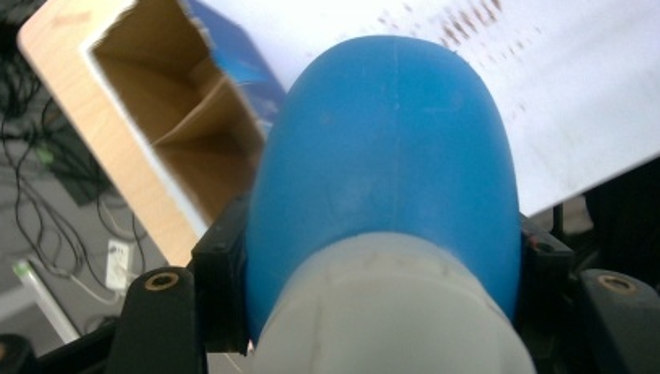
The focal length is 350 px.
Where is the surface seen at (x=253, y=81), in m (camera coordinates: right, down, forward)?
(-0.075, -0.103, 0.343)

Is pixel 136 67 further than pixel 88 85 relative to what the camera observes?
No

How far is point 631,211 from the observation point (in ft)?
1.740

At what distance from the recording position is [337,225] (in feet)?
0.225

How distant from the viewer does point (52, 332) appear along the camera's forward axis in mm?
1480

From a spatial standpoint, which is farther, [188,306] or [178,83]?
[178,83]

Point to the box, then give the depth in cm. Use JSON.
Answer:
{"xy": [178, 133], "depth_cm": 32.7}

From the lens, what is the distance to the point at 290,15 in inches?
16.90

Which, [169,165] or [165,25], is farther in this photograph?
[165,25]

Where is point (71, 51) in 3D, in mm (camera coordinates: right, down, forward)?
(-377, -199, 507)

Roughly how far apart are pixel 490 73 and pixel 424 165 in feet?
1.293

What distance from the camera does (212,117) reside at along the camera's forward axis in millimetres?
354

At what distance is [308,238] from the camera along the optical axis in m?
0.070

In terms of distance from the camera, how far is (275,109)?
366 mm

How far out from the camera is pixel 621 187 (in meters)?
0.531

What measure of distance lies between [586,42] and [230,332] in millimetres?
471

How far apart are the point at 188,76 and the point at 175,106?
3.18 inches

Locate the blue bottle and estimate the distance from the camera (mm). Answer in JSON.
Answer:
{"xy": [389, 157], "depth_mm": 72}

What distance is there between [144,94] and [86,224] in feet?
4.207
